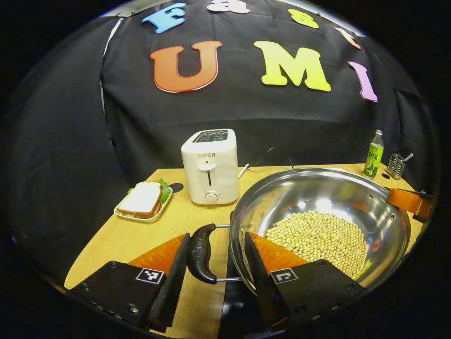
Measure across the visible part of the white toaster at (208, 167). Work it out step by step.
True span ≈ 12.9 cm
Edges: (184, 169), (237, 165)
Span in the image = √((237 − 184)² + (169 − 165)²) = 53 px
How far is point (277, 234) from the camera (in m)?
0.183
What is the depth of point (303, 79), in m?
0.482
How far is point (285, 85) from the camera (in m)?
0.508
